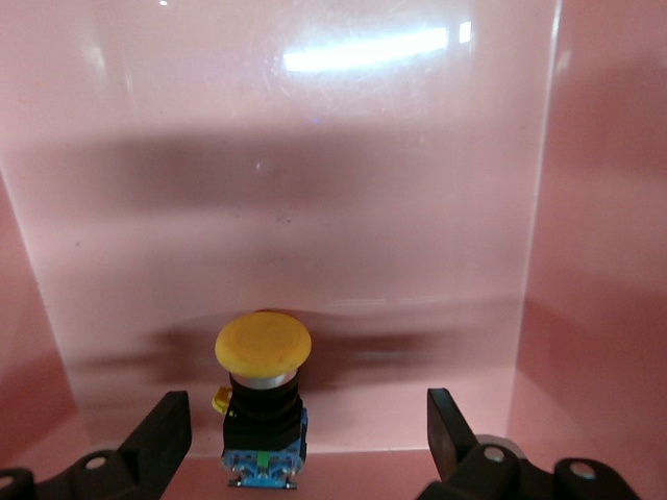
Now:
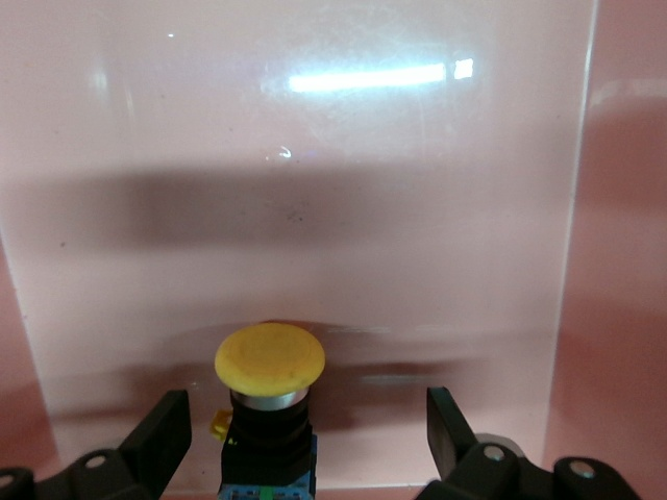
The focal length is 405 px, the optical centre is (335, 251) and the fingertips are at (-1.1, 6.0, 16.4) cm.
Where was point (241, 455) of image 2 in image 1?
[240, 426]
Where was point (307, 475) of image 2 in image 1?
[298, 441]
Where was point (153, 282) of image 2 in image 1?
[158, 255]
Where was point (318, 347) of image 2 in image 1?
[305, 334]
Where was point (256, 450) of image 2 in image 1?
[253, 422]
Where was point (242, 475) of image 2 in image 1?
[241, 442]
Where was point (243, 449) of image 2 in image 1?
[241, 421]
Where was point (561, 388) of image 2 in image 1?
[526, 351]
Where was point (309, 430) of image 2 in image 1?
[299, 403]
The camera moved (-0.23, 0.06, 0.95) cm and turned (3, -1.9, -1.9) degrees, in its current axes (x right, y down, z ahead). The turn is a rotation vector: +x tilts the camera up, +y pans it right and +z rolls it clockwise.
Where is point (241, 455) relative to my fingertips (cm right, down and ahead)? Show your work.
In image 1: (240, 426)
Lens distortion: small, but the point shifts too little to triangulate reliably
Depth: about 14.4 cm
Right of the camera = (x - centre x) * depth / focal length = (241 - 335) * 14.4 / 405 = -3.3 cm
Down from the camera = (y - centre y) * depth / focal length = (455 - 251) * 14.4 / 405 = 7.3 cm
From the fingertips = (right, down, depth) - fingertips = (-3.3, 7.3, 14.4) - (-1.1, 6.0, 16.4) = (-2.2, 1.3, -2.0) cm
Between the fingers? maybe
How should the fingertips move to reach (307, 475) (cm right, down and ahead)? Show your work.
In image 1: (298, 441)
Lens distortion: small, but the point shifts too little to triangulate reliably
Depth: about 15.3 cm
Right of the camera = (x - centre x) * depth / focal length = (307 - 335) * 15.3 / 405 = -1.1 cm
Down from the camera = (y - centre y) * depth / focal length = (475 - 251) * 15.3 / 405 = 8.5 cm
From the fingertips = (right, down, depth) - fingertips = (-1.1, 8.5, 15.3) - (-1.1, 6.0, 16.4) = (0.0, 2.5, -1.1) cm
Between the fingers? no
